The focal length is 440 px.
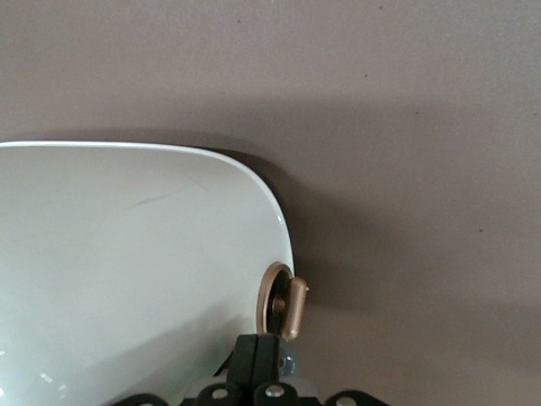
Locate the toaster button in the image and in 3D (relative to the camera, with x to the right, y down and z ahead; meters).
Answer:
(288, 301), at (0.008, 0.045, 0.196)

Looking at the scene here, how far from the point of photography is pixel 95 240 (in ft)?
0.425

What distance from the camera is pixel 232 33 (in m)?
0.213

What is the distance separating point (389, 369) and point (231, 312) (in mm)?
124

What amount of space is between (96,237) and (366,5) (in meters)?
0.146

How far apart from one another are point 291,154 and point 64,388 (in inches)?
5.77

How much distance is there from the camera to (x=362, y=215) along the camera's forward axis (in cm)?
21.4

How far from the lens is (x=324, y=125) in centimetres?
20.9

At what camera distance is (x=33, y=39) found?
255mm

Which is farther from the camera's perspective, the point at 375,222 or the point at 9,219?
the point at 375,222

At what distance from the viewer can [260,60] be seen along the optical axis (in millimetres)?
211

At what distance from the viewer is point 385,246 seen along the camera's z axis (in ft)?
0.702

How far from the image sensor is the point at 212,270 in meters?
0.150

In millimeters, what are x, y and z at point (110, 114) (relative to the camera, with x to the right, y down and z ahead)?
(-89, -49, 249)

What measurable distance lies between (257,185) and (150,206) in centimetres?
6.5

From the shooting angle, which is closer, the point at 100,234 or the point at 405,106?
the point at 100,234

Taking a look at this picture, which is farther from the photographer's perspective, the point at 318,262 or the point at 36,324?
the point at 318,262

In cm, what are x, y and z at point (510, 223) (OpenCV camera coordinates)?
(10.9, 0.9, 19.1)
